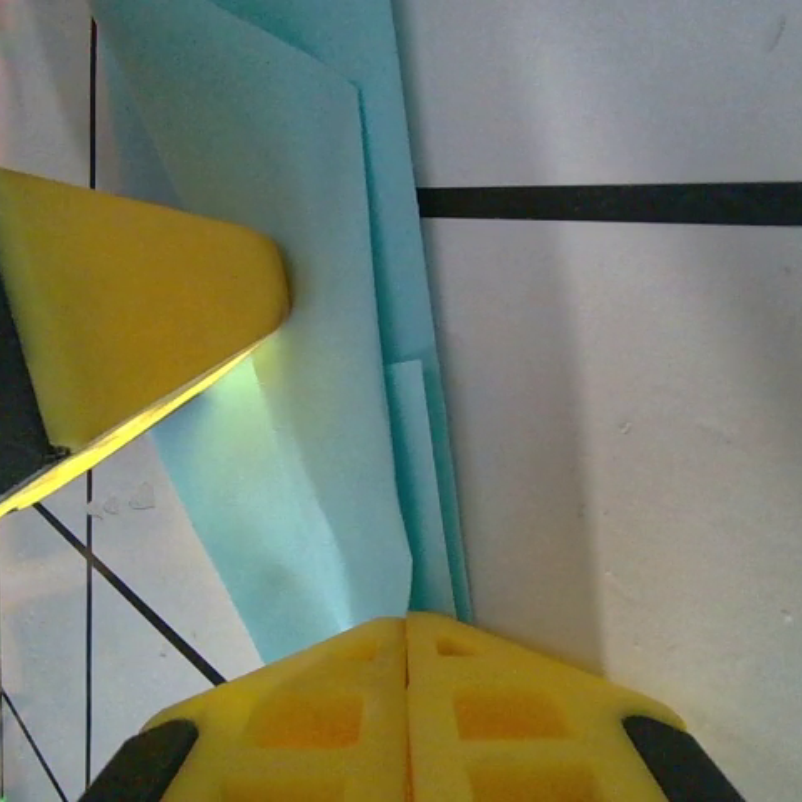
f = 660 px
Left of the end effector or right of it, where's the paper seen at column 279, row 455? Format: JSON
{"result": "left"}
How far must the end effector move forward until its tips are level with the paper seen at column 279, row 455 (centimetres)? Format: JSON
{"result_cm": 3.2}
